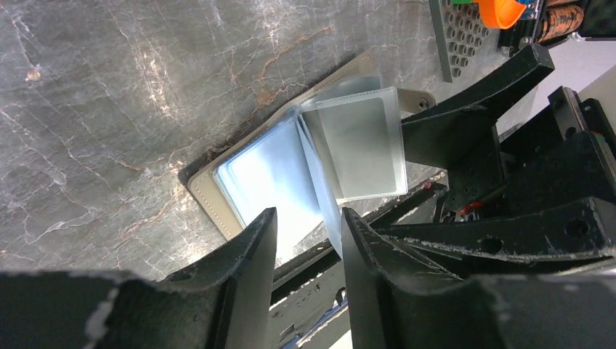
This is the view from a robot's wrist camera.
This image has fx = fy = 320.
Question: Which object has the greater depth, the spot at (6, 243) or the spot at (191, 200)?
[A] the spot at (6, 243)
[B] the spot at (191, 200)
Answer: [B] the spot at (191, 200)

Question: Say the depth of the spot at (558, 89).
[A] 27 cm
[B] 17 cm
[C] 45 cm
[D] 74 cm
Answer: [B] 17 cm

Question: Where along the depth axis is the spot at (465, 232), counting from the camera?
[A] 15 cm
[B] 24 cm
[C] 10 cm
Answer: [A] 15 cm

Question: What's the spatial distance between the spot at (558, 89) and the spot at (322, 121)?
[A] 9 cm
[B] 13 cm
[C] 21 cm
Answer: [B] 13 cm

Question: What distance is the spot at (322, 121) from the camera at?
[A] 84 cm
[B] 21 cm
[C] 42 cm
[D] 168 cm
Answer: [B] 21 cm

